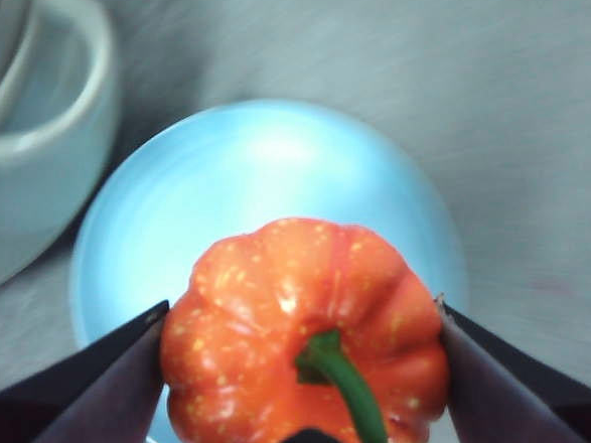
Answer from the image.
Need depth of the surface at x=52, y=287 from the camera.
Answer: Seen from the camera, the surface at x=52, y=287 lies at a depth of 10.5 in.
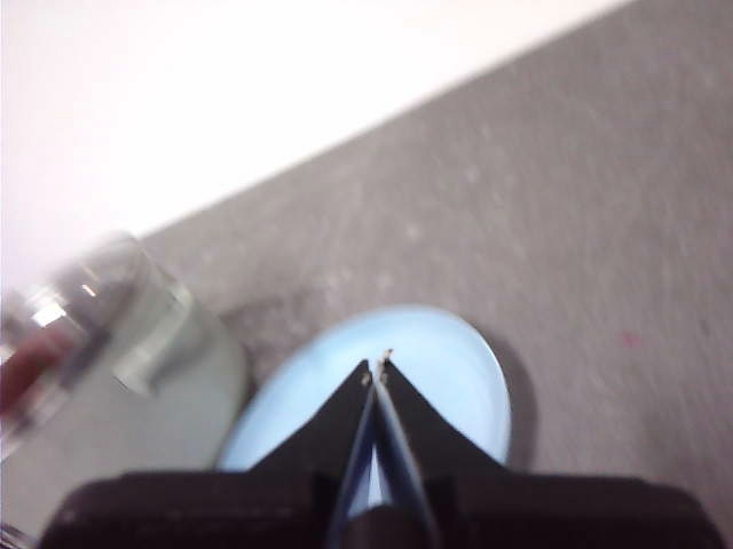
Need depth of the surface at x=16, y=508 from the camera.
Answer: Seen from the camera, the surface at x=16, y=508 lies at a depth of 11.0 in.
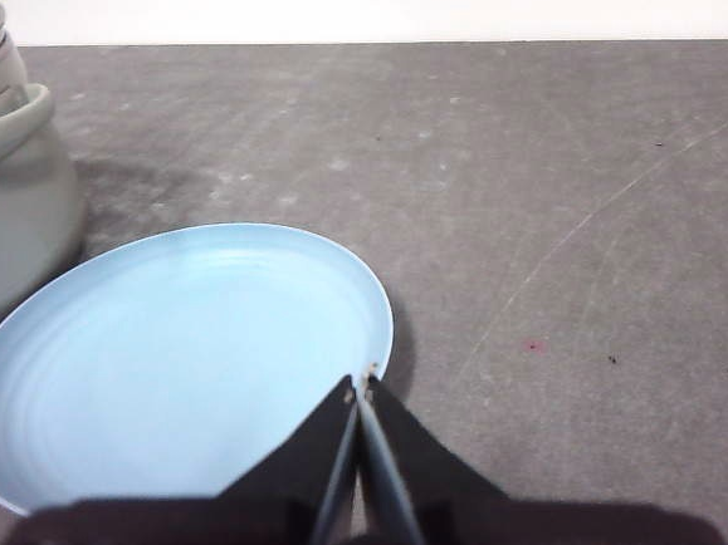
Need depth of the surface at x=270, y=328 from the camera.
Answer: Seen from the camera, the surface at x=270, y=328 lies at a depth of 12.2 in.
